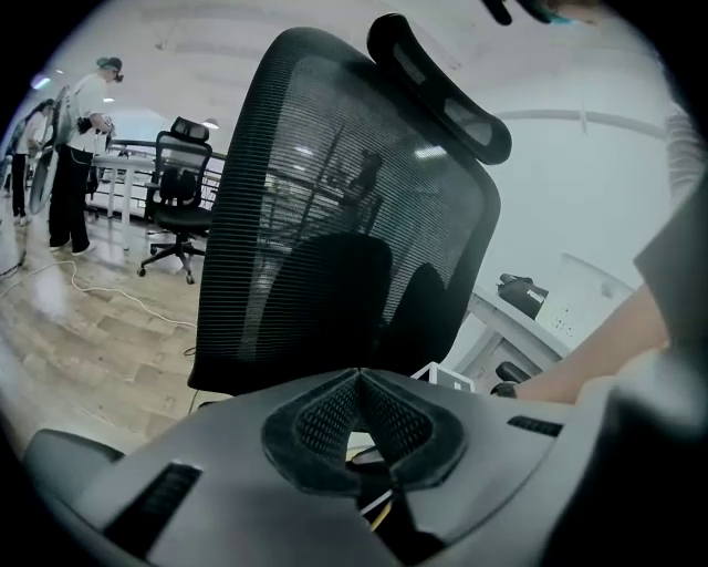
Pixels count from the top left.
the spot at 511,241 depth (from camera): 29.0in.
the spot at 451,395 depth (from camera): 2.5in.
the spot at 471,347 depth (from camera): 28.7in.
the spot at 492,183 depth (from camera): 12.0in.
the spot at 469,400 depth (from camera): 2.3in.
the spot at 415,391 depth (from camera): 2.9in.
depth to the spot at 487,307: 14.8in.
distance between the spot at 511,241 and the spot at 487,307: 28.0in.
